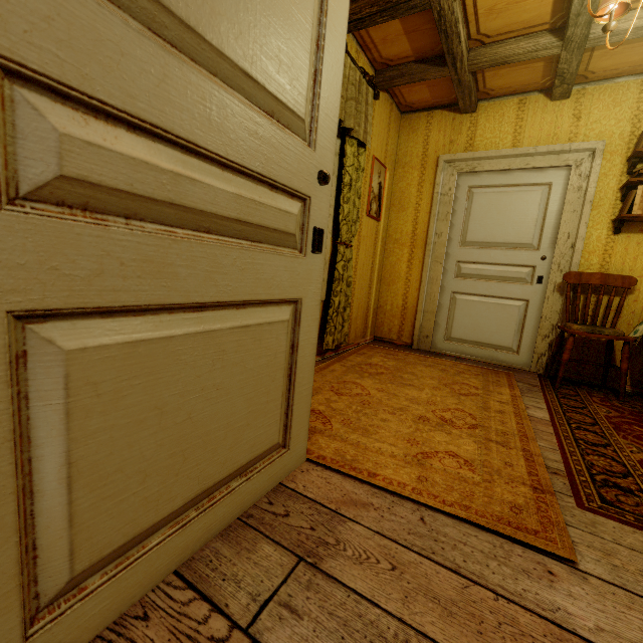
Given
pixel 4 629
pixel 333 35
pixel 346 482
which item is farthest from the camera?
pixel 346 482

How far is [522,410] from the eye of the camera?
2348 millimetres

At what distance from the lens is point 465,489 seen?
137cm

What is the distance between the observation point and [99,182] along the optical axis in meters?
0.58

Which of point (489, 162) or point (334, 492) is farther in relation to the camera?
point (489, 162)

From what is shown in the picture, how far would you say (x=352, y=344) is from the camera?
152 inches

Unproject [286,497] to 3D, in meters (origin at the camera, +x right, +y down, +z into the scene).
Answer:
(-0.13, 0.68, 1.25)

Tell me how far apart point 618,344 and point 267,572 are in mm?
3849

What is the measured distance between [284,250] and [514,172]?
11.8ft

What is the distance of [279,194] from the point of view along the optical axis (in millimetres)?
1040

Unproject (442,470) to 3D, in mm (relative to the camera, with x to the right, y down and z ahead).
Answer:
(564, 695, 1498)

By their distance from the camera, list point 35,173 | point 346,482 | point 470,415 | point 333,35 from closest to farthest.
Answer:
point 35,173
point 333,35
point 346,482
point 470,415

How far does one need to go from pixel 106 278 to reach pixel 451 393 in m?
2.51

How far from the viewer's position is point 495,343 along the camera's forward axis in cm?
376

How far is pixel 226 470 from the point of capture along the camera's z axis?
39.4 inches

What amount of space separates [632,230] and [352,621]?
399 centimetres

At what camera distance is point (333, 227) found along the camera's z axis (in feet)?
9.95

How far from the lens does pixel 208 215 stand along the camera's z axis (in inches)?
31.4

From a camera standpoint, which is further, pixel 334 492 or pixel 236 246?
pixel 334 492

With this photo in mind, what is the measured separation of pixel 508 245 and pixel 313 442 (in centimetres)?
328

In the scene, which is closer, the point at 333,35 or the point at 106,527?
the point at 106,527

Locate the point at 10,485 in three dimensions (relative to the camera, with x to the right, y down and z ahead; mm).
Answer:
(-523, 276, 541)

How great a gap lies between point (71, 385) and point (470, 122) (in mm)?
4439
